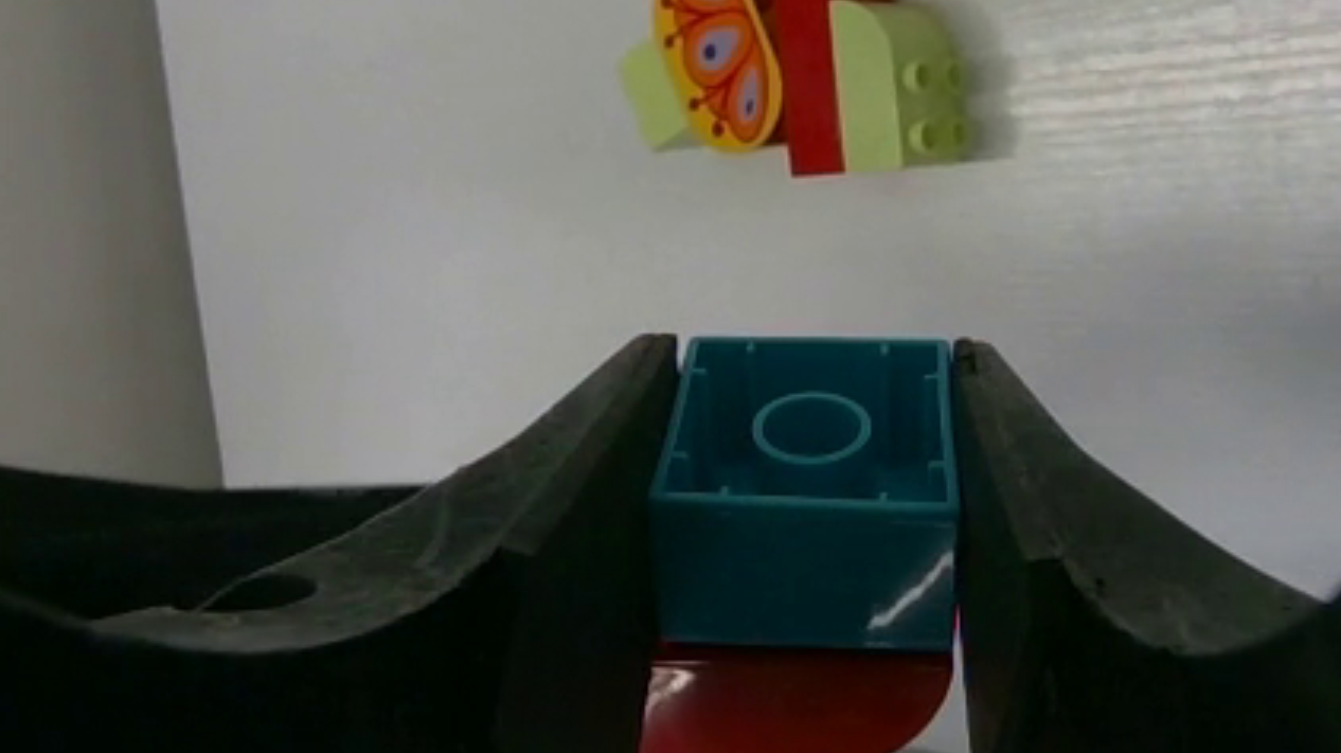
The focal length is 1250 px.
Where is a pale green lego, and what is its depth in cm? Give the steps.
Position in the image: (900, 77)
Edge pixels: (892, 5), (908, 166)
Span in pixels = √((908 − 892)² + (166 − 5)²) = 162 px
True span ≈ 4.4 cm
Depth = focal length × true span / span in pixels = 1250 × 4.4 / 162 = 34.0 cm
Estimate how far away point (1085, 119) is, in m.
0.333
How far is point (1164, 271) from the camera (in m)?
0.324
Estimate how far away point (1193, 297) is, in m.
0.320
